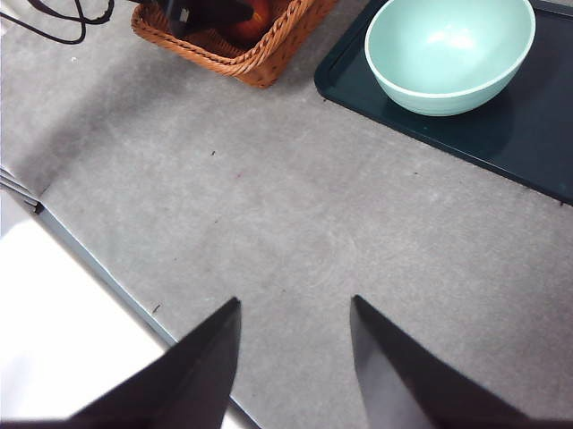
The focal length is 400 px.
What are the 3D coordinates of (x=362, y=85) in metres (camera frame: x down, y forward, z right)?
(-0.120, 0.380, 0.064)

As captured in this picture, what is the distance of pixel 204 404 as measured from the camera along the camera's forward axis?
0.290 feet

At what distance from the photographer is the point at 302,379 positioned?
29.2 cm

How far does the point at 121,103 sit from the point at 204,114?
12.2 centimetres

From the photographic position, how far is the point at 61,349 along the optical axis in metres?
0.367

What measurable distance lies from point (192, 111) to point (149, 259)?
0.167 metres

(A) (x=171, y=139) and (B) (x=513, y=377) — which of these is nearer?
(B) (x=513, y=377)

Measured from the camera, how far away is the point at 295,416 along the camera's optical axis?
0.932 feet

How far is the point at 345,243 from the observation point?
32.3 cm

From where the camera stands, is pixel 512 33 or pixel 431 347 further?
pixel 512 33

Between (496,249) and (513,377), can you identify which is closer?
(513,377)

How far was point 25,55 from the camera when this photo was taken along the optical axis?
0.588 metres

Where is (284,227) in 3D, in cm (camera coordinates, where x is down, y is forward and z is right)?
(1.2, 34.5, -0.8)

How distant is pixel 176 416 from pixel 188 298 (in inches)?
11.18

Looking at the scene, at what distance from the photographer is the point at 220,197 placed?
379 millimetres

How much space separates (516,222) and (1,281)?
488 mm

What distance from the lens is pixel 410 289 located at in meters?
0.294

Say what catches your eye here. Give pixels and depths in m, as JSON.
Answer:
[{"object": "tabletop", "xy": [295, 224], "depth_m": 0.342}]
